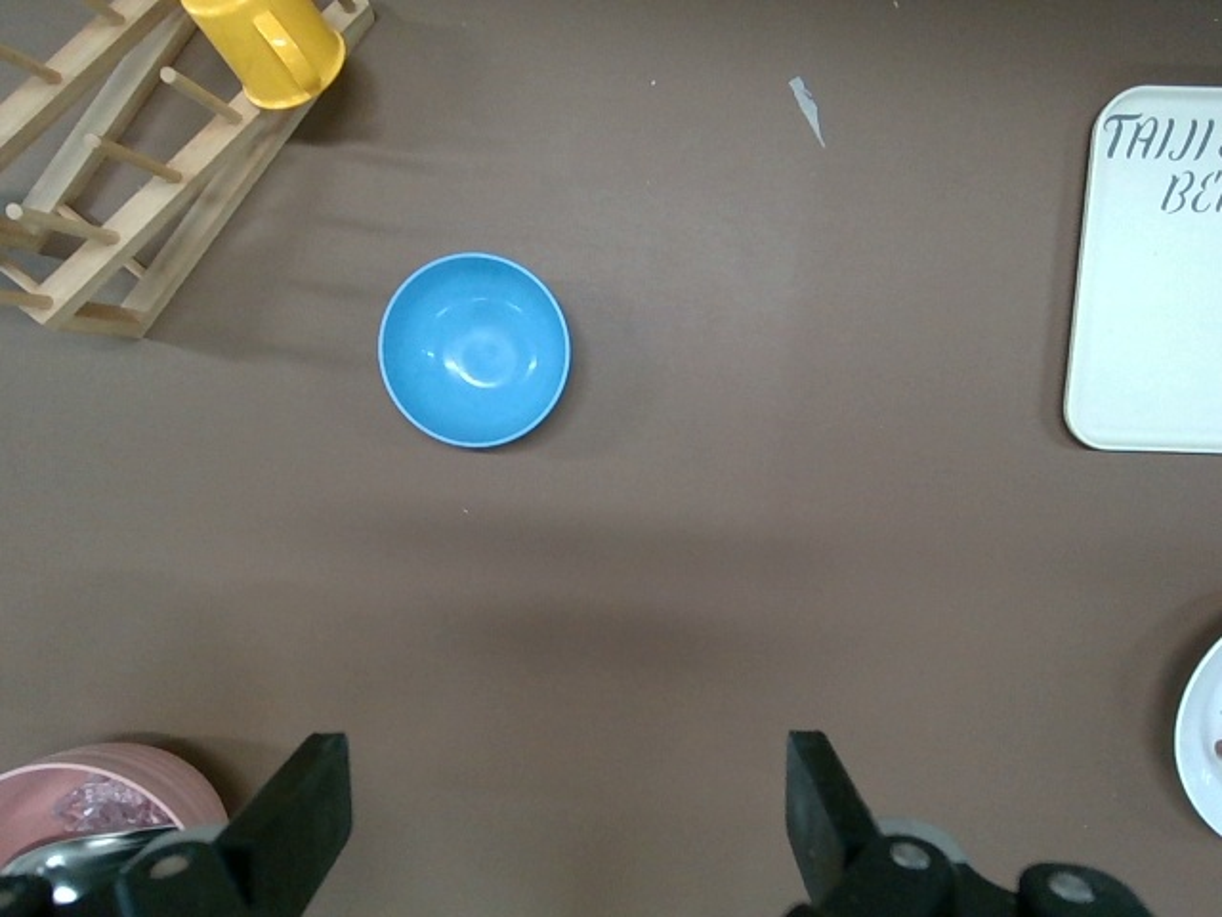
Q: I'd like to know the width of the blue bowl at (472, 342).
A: 13.5 cm
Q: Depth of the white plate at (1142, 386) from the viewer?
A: 56.0 cm
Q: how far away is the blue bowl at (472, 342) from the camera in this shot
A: 55.2 cm
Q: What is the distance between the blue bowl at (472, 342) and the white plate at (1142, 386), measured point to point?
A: 51.1 cm
